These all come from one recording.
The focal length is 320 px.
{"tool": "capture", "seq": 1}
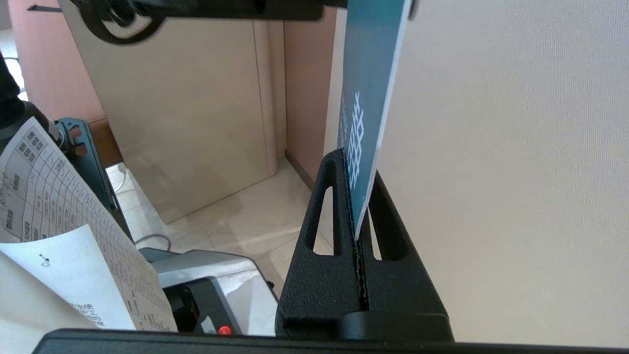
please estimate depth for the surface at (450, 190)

~18.6 inches

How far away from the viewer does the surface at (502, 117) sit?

~14.0 inches

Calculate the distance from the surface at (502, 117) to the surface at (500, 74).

~1.9 inches

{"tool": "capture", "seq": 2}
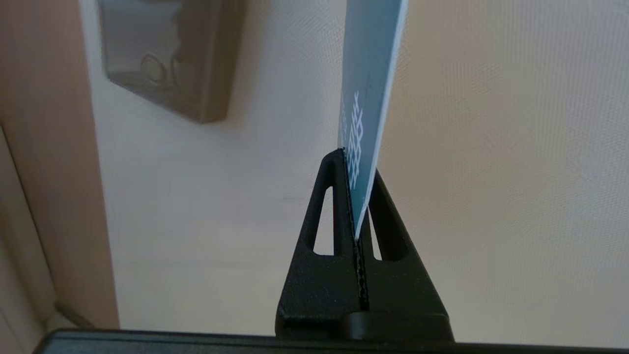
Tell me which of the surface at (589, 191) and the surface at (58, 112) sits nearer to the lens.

The surface at (589, 191)

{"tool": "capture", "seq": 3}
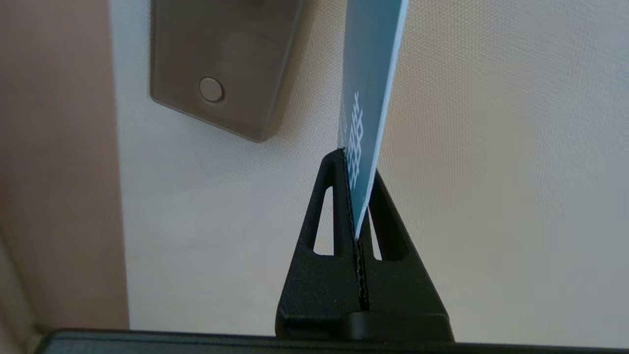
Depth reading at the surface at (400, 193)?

~7.6 inches

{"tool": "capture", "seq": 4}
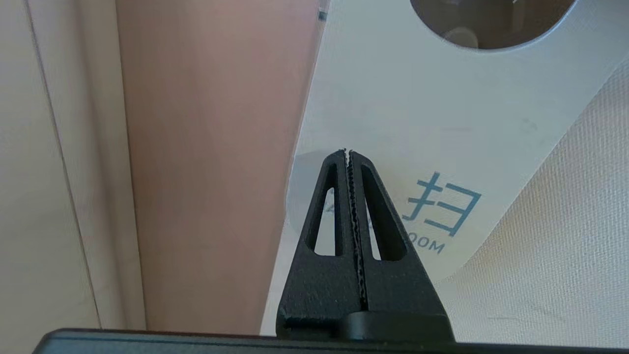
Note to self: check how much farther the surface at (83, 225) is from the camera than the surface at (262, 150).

~3.3 inches

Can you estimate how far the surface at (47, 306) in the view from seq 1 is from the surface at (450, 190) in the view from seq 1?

~18.5 inches

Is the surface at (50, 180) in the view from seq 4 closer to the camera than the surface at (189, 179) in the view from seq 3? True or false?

False

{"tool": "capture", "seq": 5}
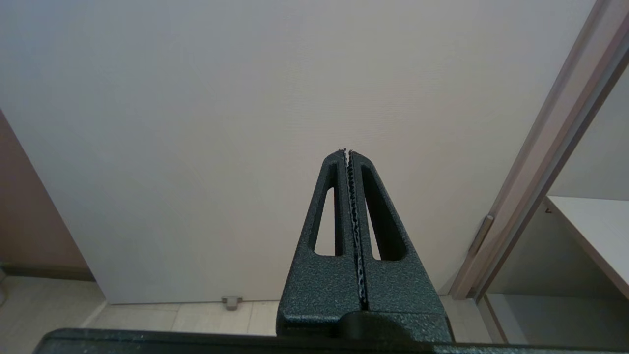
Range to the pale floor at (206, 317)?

~31.9 inches

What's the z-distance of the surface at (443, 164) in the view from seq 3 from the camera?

~6.9 inches

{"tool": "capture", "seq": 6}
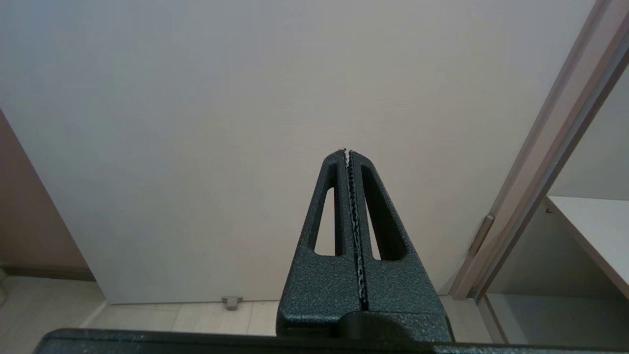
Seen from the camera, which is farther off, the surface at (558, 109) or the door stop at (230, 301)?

The door stop at (230, 301)

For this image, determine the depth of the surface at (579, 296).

~35.6 inches

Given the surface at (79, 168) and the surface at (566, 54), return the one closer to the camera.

The surface at (566, 54)

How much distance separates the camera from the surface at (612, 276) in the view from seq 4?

~6.2 inches

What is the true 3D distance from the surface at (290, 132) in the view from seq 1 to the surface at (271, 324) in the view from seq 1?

~25.3 inches

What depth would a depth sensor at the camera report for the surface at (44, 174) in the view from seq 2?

~20.2 inches

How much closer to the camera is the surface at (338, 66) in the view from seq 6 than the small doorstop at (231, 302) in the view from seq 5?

12.6 inches

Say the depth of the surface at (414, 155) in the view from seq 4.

~5.3 inches

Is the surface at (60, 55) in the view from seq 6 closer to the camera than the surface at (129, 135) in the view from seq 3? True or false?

False

